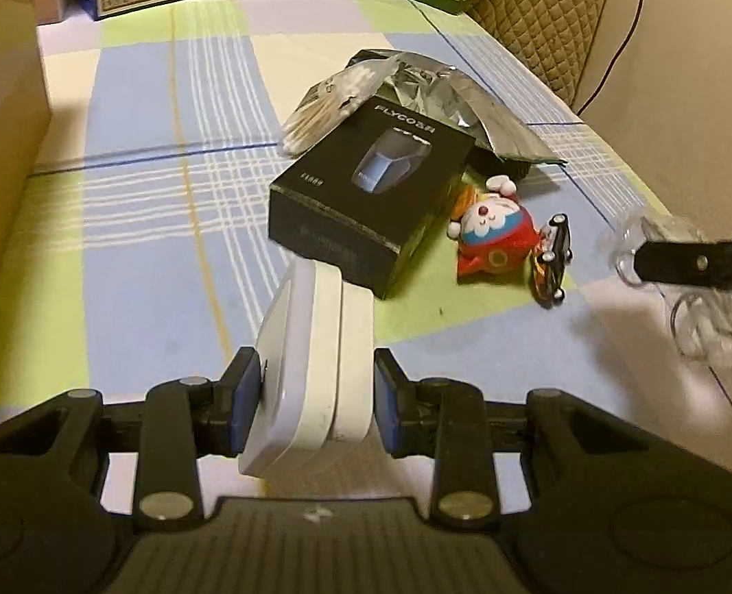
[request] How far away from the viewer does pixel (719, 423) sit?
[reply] Around 0.274 m
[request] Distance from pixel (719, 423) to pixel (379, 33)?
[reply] Around 0.478 m
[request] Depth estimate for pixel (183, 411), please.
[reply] Around 0.088 m
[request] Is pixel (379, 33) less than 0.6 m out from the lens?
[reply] Yep
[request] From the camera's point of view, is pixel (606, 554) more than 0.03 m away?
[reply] Yep
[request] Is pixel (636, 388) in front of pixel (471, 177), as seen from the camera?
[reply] Yep
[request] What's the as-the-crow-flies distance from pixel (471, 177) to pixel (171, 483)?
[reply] Around 0.341 m
